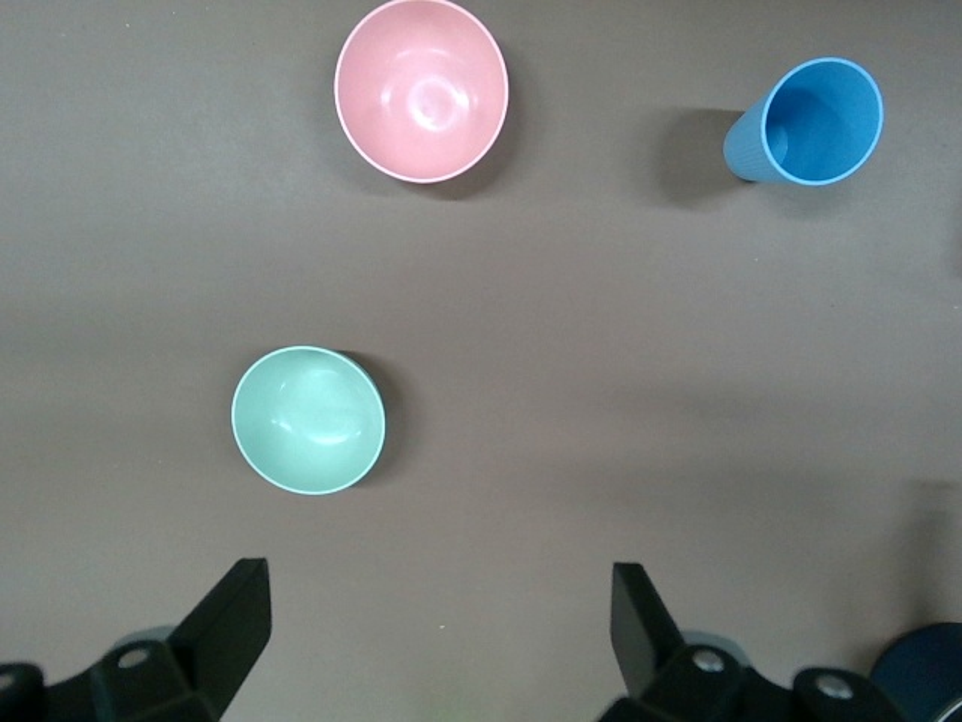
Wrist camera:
> From this vantage point, how far off is the blue cup?
roughly 0.465 m
> Would the green bowl at (308, 420) go between two walls 0.2 m apart?
yes
> Tell me how far into the scene the pink bowl at (420, 91) sits, measured from the camera.
roughly 0.489 m
